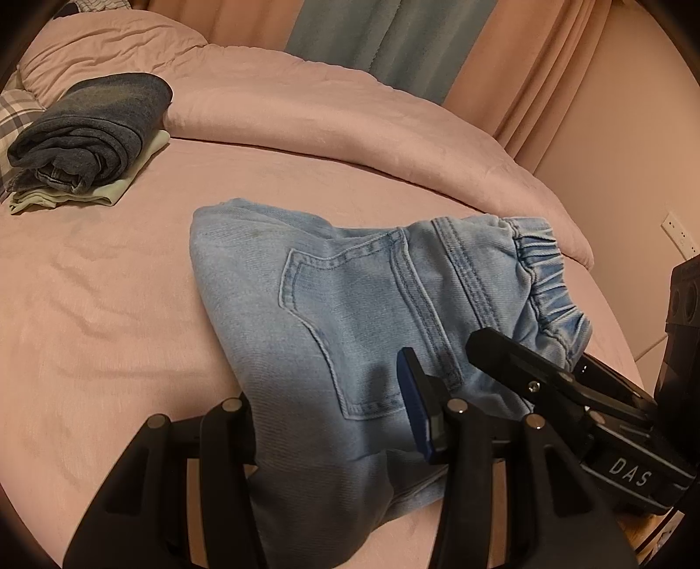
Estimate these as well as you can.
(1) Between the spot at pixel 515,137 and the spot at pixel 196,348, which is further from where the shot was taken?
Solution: the spot at pixel 515,137
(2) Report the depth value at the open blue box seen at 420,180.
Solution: not in the image
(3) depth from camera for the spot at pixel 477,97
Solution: approx. 0.944 m
